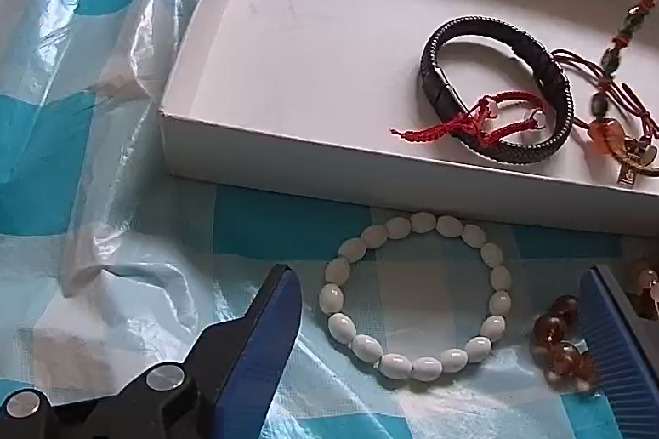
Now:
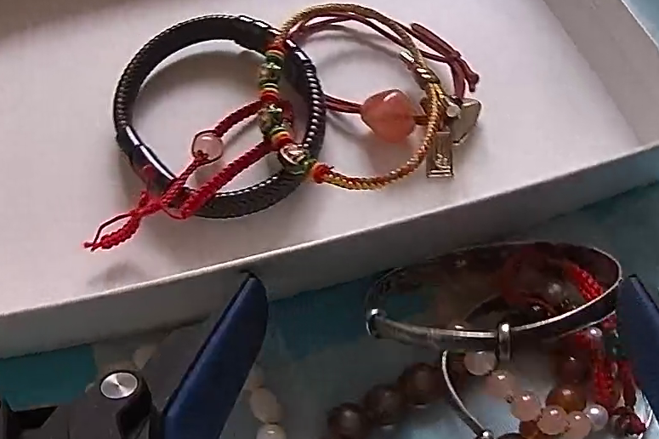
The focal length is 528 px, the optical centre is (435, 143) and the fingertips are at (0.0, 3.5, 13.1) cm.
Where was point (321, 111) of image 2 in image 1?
[567, 113]
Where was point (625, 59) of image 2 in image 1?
out of view
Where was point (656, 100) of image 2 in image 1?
out of view
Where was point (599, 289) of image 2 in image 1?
out of view
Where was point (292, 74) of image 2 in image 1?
[551, 86]
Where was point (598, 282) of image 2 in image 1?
out of view
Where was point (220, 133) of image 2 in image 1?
[496, 101]
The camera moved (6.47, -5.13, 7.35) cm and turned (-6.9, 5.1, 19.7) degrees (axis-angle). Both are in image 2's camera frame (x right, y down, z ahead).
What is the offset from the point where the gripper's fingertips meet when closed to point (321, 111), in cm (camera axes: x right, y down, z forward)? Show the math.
Same point in image 1: (567, 113)
Lens distortion: small
Without the rotation = (567, 113) rotated by (6.9, -5.1, -19.7) degrees = (492, 16)
Disparity in x = 492 - 321 = 171 px
Pixels from centre = 492 - 435 = 57 px
Depth = (focal length * move right - pixels from centre * move ahead) / disparity = (528 * 6.47 - 57 * 7.35) / 171 = (3416.16 - 418.95) / 171 = 2997.21 / 171 = 17.5 cm
Right of the camera = (x - centre x) * depth / focal length = (321 - 435) * 17.5 / 528 = -3.8 cm
Down from the camera = (y - centre y) * depth / focal length = (111 - 143) * 17.5 / 528 = -1.1 cm
Offset = (right, down, depth) - fingertips = (-3.8, -1.1, 17.5) - (0.0, 3.5, 13.1) = (-3.8, -4.6, 4.4) cm
Would closing now pinch that exact spot? no
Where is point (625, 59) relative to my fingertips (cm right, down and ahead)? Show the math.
Same point in image 1: out of view, so can't triangulate
Depth ~ 21.0 cm
Right of the camera ~ 8.0 cm
Down from the camera ~ -3.5 cm
Offset = (right, down, depth) - fingertips = (8.0, -3.5, 21.0) - (0.0, 3.5, 13.1) = (8.0, -7.0, 7.9) cm
Would closing now pinch that exact spot? no
